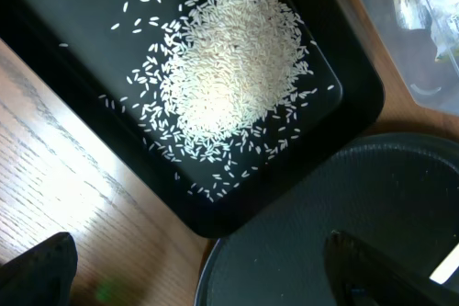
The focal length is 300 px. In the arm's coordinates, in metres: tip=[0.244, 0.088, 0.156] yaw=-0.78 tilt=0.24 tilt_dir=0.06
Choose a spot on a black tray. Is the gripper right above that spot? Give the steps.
Black tray: at (43, 11)
Going straight down, the gripper lands at: (170, 127)
Error right in the image ≈ -0.091 m
Error up in the image ≈ 0.089 m
Image right, in the arm's axes = (cos(yaw), sin(yaw)) = (cos(-0.78), sin(-0.78)) = (0.711, -0.703)
Image up, in the arm's axes = (-sin(yaw), cos(yaw)) = (0.703, 0.711)
Move = error right × image right + error up × image up = -0.091 × (0.711, -0.703) + 0.089 × (0.703, 0.711) = (-0.002, 0.127) m
Goal = tip + move = (0.244, 0.088) + (-0.002, 0.127) = (0.242, 0.215) m
Length of the move = √((-0.002)² + 0.127²) = 0.127 m
Lined up (within 0.02 m)? 0.127 ≥ 0.02, so no
